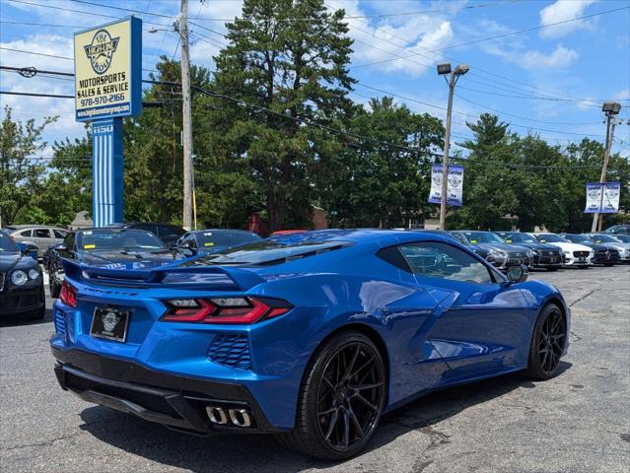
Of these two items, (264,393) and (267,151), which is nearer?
(264,393)

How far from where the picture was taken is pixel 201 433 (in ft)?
10.7

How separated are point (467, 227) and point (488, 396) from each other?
57536 millimetres

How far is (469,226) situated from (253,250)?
5856 cm

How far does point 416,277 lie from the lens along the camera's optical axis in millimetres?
4367

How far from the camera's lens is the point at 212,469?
3.54 m

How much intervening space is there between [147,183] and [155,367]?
3868 cm

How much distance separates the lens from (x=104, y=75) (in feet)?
70.1

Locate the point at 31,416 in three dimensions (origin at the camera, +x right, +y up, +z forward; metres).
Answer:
(-2.15, -1.36, 4.46)

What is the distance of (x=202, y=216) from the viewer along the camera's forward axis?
46.1 meters

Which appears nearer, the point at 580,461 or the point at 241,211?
the point at 580,461

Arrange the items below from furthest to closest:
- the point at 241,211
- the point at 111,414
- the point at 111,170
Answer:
the point at 241,211, the point at 111,170, the point at 111,414

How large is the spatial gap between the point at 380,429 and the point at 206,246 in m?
9.17

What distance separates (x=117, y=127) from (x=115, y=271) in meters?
19.0

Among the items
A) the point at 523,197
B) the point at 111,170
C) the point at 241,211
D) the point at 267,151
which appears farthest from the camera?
the point at 523,197

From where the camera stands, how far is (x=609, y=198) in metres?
42.2

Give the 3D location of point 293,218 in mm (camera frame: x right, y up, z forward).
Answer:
(-1779, 1496, 48406)

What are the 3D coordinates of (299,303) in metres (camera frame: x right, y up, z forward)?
(-0.09, -0.38, 3.41)

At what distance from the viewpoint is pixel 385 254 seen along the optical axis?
427 centimetres

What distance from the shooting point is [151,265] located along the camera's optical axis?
4.06 m

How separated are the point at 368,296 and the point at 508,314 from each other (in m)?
1.86

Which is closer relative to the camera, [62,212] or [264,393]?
[264,393]

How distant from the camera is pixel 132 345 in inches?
136
